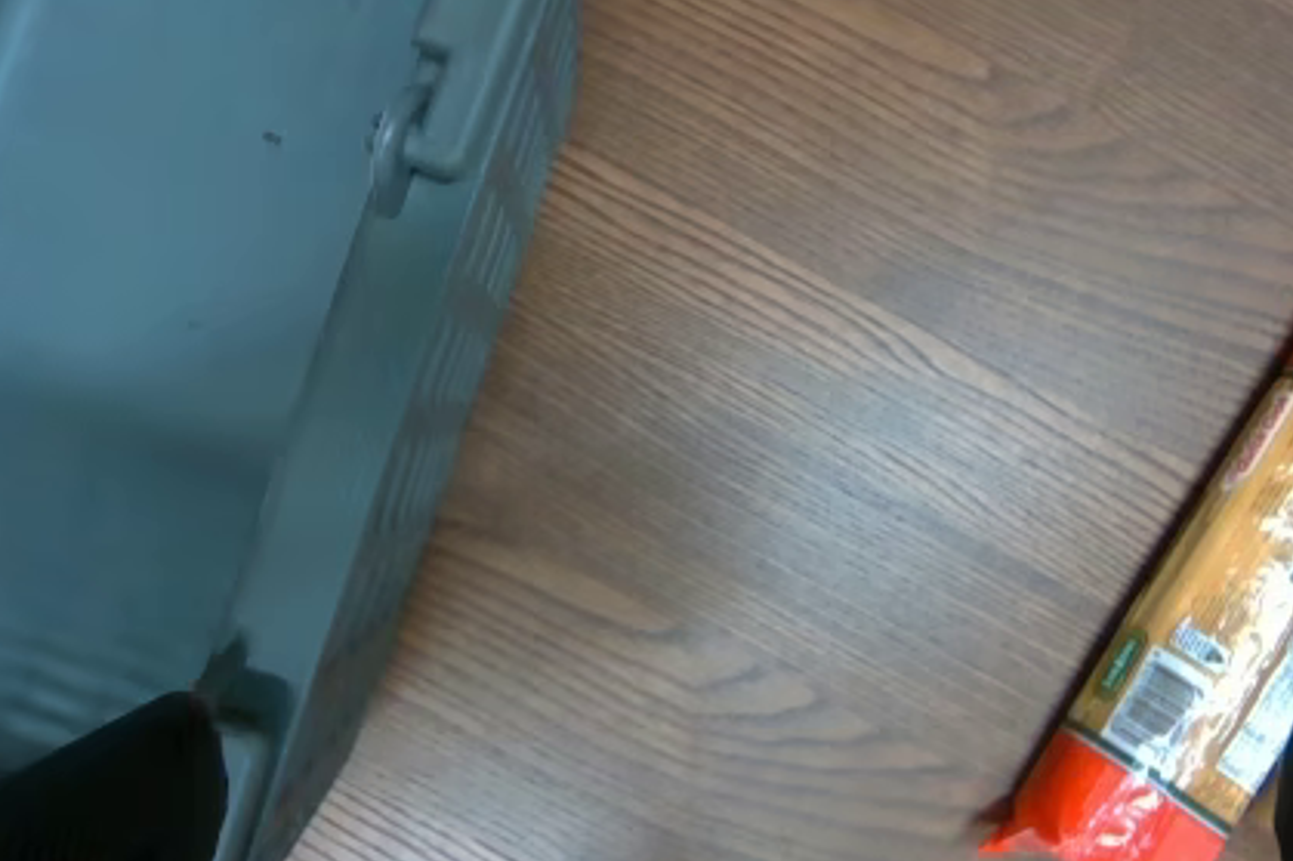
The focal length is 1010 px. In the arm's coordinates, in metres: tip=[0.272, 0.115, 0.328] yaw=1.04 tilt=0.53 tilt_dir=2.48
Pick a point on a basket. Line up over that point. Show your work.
Basket: at (158, 72)
Spot straight below the gripper: (672, 530)
Offset right in the image ≈ -0.216 m
Offset up in the image ≈ 0.189 m
Image right, in the arm's axes = (cos(yaw), sin(yaw)) = (cos(1.04), sin(1.04)) = (0.506, 0.862)
Image up, in the arm's axes = (-sin(yaw), cos(yaw)) = (-0.862, 0.506)
Move = offset right × image right + offset up × image up = -0.216 × (0.506, 0.862) + 0.189 × (-0.862, 0.506) = (-0.272, -0.091) m
New position = tip + move = (0.272, 0.115) + (-0.272, -0.091) = (0.000, 0.024) m
Distance to move = √((-0.272)² + (-0.091)²) = 0.287 m
Lined up already (within 0.02 m)? 0.287 ≥ 0.02, so no
